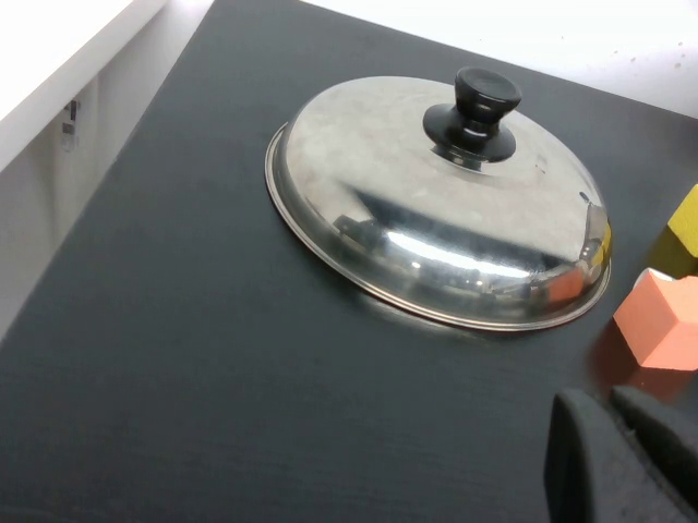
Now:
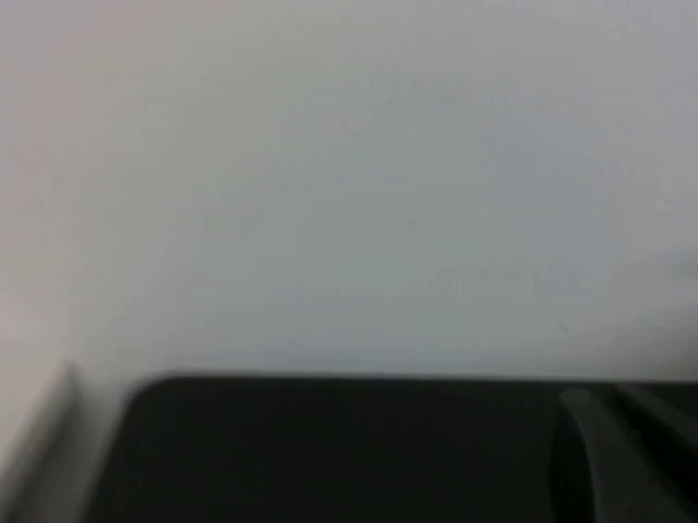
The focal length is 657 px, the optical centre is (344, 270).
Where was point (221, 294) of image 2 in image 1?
out of view
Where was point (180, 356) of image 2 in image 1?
out of view
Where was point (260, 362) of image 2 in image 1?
out of view
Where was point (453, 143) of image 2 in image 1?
out of view
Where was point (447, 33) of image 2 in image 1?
out of view
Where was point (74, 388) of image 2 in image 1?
out of view
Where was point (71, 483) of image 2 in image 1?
[146, 61]
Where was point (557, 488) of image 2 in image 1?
on the gripper
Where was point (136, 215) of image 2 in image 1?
out of view
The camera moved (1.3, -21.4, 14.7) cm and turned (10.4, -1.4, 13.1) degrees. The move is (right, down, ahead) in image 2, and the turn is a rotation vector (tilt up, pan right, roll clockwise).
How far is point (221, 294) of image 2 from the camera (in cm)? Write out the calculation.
Match in image 1: out of view, so can't triangulate
Estimated depth: about 49.0 cm
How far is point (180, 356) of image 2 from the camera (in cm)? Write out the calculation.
Match in image 1: out of view, so can't triangulate
Estimated depth: about 51.4 cm
